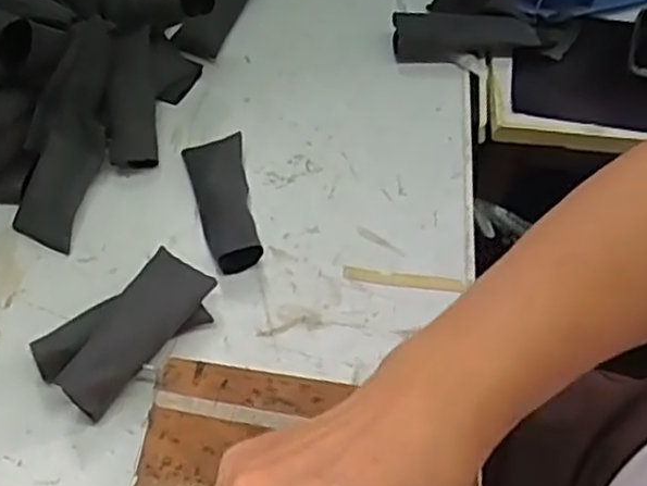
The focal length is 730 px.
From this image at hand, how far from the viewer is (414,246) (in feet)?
1.610

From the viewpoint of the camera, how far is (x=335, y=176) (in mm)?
515

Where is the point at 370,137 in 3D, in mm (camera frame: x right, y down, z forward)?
(33, -77, 537)

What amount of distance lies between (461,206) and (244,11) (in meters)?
0.255

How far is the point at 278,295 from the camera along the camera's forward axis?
46.3 centimetres

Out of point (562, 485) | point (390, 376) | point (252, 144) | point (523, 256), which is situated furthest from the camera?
point (252, 144)

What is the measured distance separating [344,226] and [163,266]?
0.126 meters

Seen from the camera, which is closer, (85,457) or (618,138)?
(85,457)

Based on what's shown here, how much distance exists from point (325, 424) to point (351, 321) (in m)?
0.199

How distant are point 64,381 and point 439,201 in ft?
0.884

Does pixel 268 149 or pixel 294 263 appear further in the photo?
pixel 268 149

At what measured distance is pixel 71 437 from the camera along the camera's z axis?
1.328ft

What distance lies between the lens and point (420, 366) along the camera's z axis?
10.80 inches

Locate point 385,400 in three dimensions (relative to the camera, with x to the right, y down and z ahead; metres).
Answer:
(0.021, 0.055, 0.262)

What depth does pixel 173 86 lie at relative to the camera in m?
0.543

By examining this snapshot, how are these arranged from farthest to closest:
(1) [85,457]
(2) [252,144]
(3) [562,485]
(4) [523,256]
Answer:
1. (2) [252,144]
2. (3) [562,485]
3. (1) [85,457]
4. (4) [523,256]

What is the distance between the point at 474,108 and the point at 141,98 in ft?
0.824

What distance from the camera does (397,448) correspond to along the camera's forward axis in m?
0.246

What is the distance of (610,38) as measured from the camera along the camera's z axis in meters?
0.601

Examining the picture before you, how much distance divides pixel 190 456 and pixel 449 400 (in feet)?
0.607

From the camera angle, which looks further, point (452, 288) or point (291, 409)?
point (452, 288)

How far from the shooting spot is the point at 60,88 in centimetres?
48.2

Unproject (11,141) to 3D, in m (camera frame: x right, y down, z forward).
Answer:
(-0.215, -0.069, 0.476)
